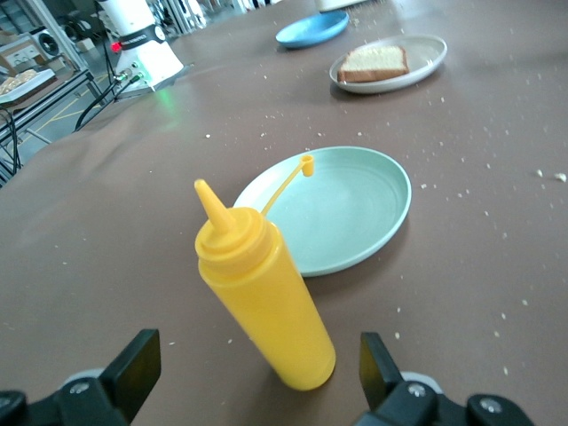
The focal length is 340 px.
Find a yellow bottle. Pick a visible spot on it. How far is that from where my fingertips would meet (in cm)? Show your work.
Where the fingertips would meet: pixel (263, 339), depth ~ 16.4 cm
Yellow bottle: pixel (247, 265), depth ~ 16.4 cm
Ahead = object depth - fingertip depth = 16.4 - 16.4 = 0.0 cm
Right of the fingertips ~ -0.8 cm
Down from the fingertips ~ -3.5 cm
Straight-line distance = sqrt(ahead**2 + right**2 + down**2) = sqrt(0.0**2 + (-0.8)**2 + (-3.5)**2) = 3.6 cm
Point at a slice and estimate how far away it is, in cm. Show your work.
Pixel: (366, 64)
Edge pixels: (340, 66), (406, 62)
Size in the image = sqrt((406 - 340)**2 + (66 - 62)**2) = 66 px
True size ~ 10.8 cm
Distance from the camera = focal length * true size / size in the image = 340 * 10.8 / 66 = 55.6 cm
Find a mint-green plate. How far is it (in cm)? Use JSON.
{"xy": [335, 215], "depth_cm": 37.7}
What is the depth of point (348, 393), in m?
0.243
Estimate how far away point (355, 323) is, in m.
0.281
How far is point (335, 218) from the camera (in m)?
0.373
